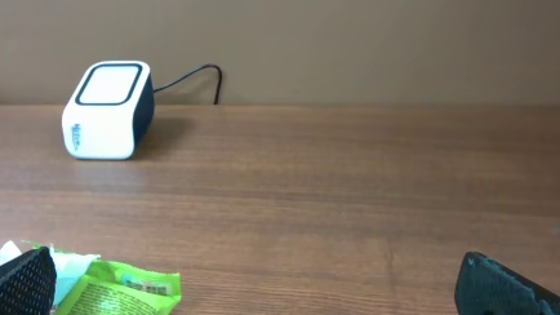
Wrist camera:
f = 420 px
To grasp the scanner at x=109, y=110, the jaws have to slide left.
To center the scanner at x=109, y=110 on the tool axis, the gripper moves 6.9 inches left and 5.0 inches down.
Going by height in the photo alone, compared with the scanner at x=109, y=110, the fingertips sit lower.
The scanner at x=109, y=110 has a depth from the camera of 19.4 inches.
